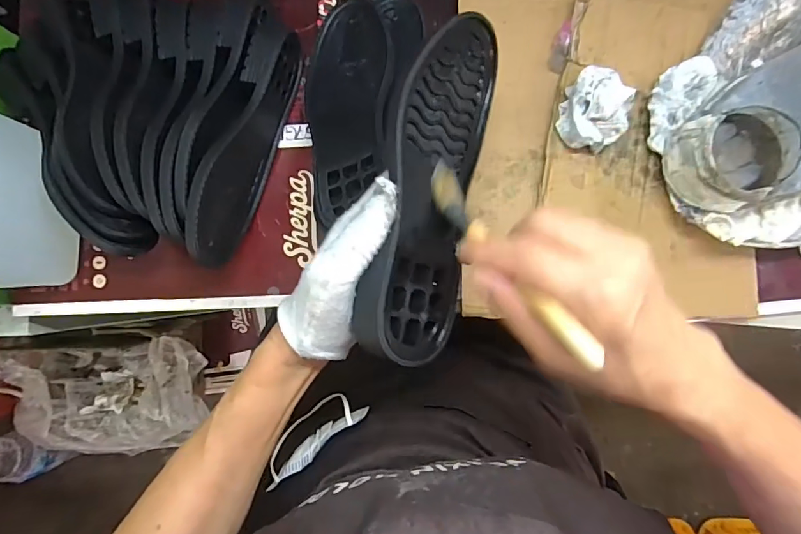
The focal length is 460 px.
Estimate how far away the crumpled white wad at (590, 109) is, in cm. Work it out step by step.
Edges: (605, 67), (585, 150)
Physical size ≈ 7.1 cm
Size in the image = sqrt((605 - 585)^2 + (150 - 67)^2) = 85 px
Distance from the camera = focal length * physical size / size in the image = 460 * 7.1 / 85 = 38.4 cm
